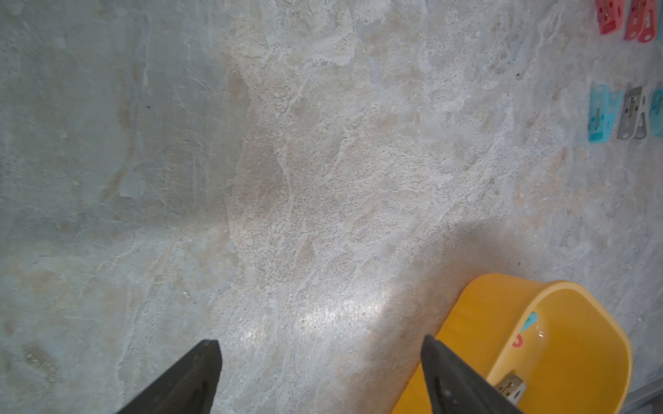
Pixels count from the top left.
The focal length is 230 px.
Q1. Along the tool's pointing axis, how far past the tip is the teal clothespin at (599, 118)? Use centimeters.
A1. 21.9 cm.

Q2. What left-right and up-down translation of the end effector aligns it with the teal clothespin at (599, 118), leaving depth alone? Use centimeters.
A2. Right 31.4 cm and up 6.1 cm.

